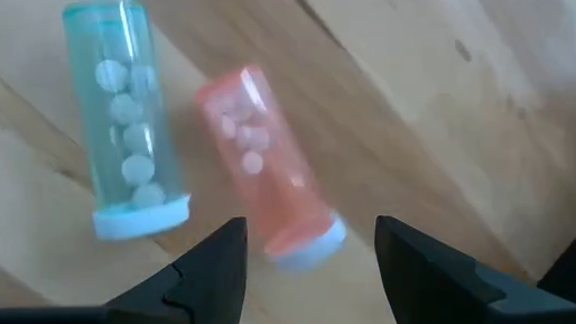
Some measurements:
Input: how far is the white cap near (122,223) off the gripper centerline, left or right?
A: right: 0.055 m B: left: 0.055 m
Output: B
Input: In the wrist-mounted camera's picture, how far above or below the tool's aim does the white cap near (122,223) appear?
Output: up: 0.006 m
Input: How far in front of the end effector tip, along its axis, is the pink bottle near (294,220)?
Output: 0.017 m
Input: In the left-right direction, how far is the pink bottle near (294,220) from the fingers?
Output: left: 0.007 m
